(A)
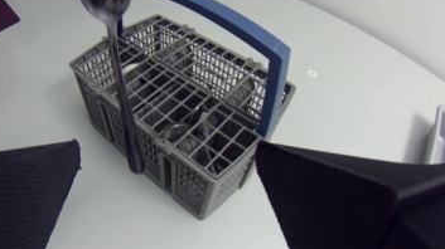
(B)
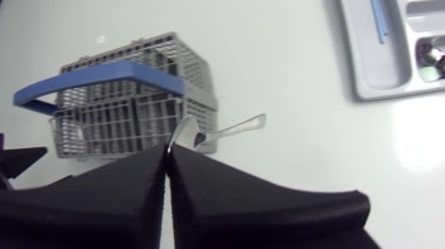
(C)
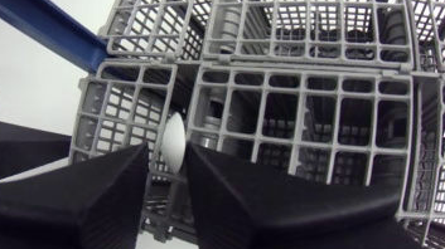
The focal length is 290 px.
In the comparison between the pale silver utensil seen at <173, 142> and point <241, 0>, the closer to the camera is the pale silver utensil seen at <173, 142>.
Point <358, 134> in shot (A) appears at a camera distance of 435 millimetres.
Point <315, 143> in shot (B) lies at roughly 381 millimetres from the camera.
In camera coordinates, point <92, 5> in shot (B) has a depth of 556 millimetres.
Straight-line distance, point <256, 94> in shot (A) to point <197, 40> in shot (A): 104 millimetres.
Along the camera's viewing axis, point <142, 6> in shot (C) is 145 millimetres out.
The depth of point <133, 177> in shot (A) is 345 millimetres.
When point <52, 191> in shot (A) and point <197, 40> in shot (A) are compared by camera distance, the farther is point <197, 40> in shot (A).
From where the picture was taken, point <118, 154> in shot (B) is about 355 millimetres away.
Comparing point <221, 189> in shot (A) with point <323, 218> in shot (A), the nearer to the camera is point <323, 218> in shot (A).
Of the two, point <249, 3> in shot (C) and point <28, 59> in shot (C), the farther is point <28, 59> in shot (C).
